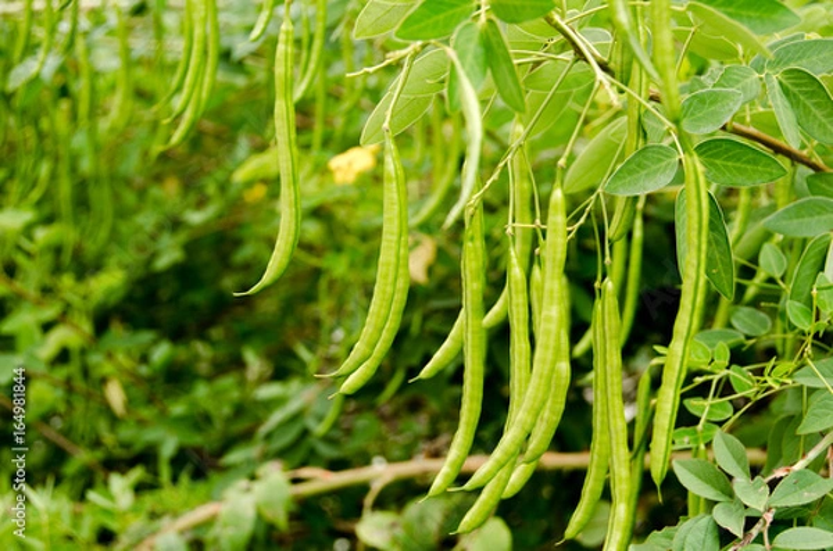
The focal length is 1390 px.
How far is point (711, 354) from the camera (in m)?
0.611
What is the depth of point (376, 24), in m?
0.573
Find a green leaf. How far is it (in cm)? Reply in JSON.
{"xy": [715, 244], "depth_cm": 53.5}
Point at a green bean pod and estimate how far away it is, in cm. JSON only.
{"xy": [683, 314], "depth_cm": 49.4}
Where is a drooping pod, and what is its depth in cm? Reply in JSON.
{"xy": [285, 161], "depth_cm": 54.6}
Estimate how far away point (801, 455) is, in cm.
57.5
